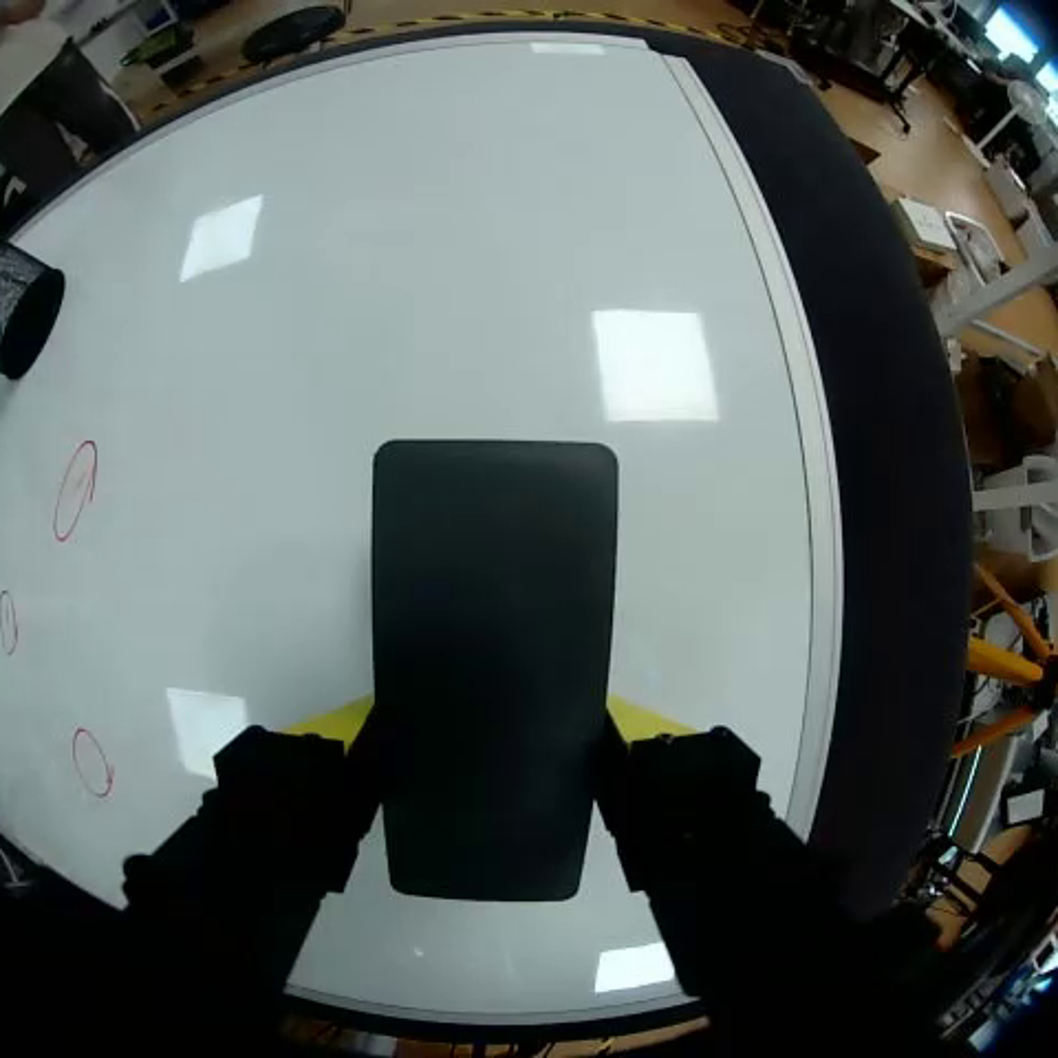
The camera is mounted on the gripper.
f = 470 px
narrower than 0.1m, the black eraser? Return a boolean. true
